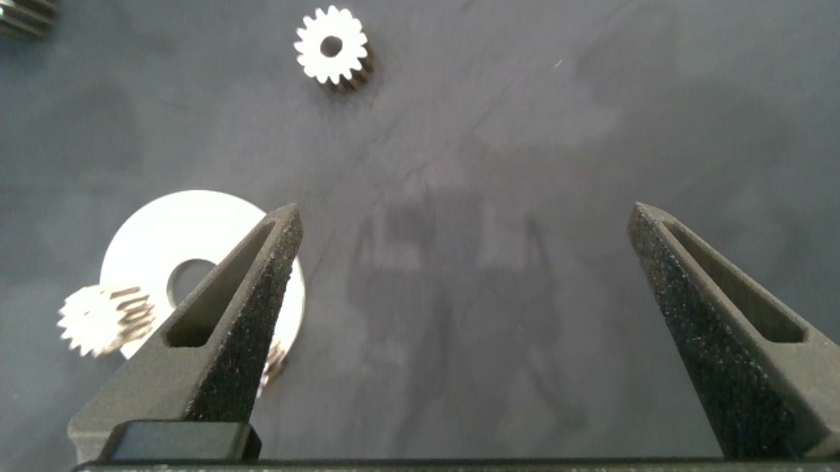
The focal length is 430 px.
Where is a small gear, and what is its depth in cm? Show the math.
Position in the image: (334, 47)
Edge pixels: (300, 61), (366, 39)
Apparent size = √((366 - 300)² + (61 - 39)²) = 70 px
Real size ≈ 4.1 cm
Depth = focal length · real size / apparent size = 430 · 4.1 / 70 = 25.2 cm
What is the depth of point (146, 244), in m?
0.281
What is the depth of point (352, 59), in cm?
24.9
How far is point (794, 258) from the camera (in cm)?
26.6
